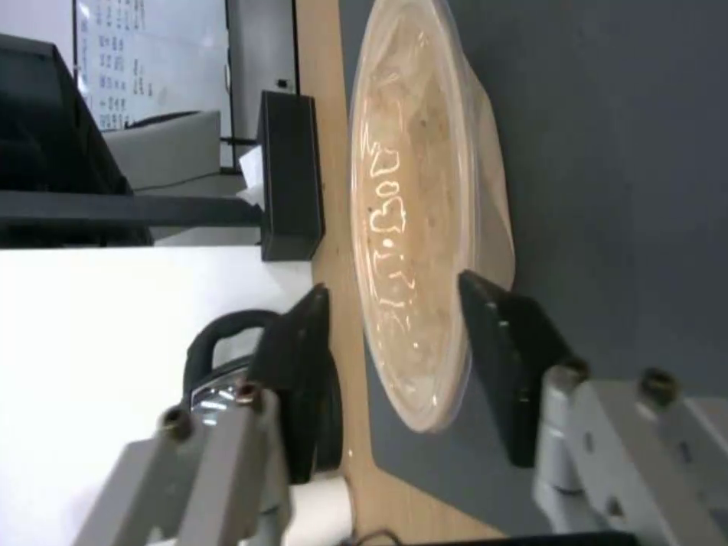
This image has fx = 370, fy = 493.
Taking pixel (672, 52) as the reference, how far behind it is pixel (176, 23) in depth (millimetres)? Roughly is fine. About 2250 millimetres.
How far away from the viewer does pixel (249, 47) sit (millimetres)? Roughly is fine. About 2772 millimetres.
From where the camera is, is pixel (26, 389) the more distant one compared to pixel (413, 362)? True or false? True.
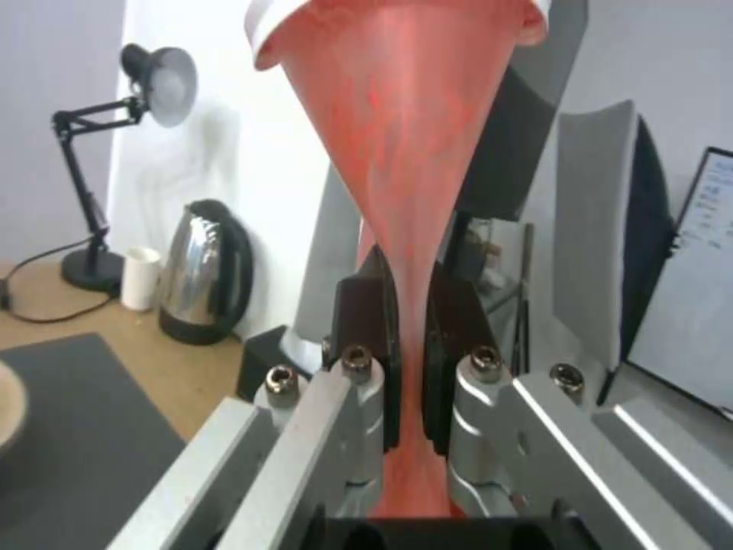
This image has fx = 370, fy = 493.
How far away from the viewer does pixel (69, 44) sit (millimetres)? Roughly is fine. About 1041 millimetres.
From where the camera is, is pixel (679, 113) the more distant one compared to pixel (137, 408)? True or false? True.
